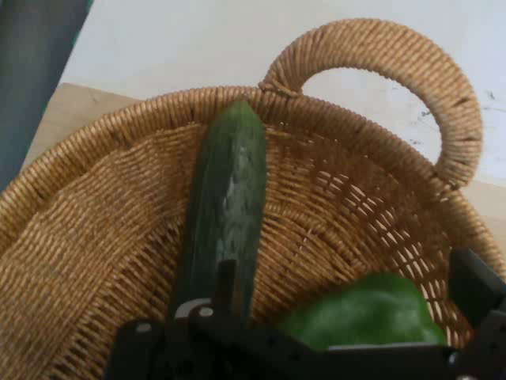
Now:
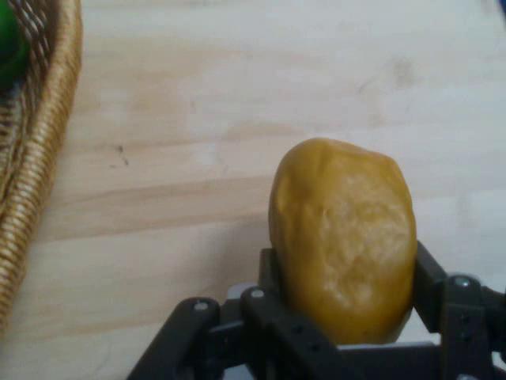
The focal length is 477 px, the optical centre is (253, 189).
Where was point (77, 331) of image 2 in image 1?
out of view
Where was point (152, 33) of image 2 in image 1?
out of view
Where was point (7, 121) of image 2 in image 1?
out of view
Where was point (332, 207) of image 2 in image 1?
out of view
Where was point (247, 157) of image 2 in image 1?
out of view
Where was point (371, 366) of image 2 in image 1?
on the gripper
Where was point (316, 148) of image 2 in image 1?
out of view
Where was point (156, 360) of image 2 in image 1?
on the gripper
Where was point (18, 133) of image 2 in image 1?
out of view
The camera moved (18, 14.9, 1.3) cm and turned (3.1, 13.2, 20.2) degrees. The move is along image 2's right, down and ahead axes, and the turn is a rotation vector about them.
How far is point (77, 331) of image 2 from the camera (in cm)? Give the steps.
Match in image 1: out of view, so can't triangulate
Depth by eye ≈ 23.3 cm
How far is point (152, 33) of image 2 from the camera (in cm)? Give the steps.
Match in image 1: out of view, so can't triangulate
Depth by eye ≈ 29.7 cm
